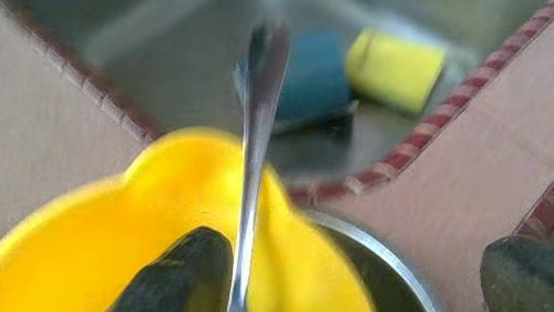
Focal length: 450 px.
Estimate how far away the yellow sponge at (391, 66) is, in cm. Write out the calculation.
Actual span: about 9.8 cm
Endpoints: (350, 49), (434, 84)
Span in the image = sqrt((434 - 350)^2 + (84 - 49)^2) = 91 px
Distance = focal length * actual span / span in the image = 450 * 9.8 / 91 = 48.5 cm
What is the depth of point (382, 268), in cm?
19.3
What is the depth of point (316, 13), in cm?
53.8
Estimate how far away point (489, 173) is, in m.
0.24
